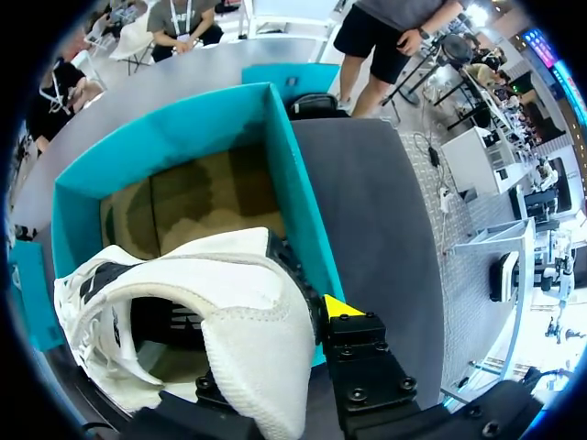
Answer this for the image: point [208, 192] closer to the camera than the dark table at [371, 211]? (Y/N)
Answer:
Y
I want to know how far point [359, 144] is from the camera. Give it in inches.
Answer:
14.2in or so.
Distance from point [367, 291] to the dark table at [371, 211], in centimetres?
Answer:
Just about 14.8cm.
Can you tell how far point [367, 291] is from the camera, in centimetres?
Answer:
That's 32.0cm.
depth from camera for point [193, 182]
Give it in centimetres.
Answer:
Maybe 26.5cm.
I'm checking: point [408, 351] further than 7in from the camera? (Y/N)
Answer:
Y
